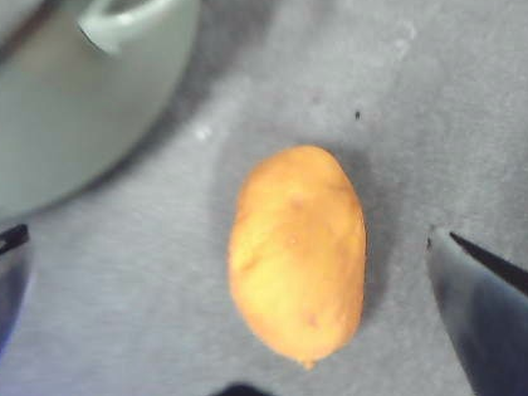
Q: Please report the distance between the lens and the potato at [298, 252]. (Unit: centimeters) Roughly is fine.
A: 24 centimetres, roughly.
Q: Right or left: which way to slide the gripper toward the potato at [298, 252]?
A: Easy: right.
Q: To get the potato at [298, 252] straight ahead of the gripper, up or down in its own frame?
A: Shift down.
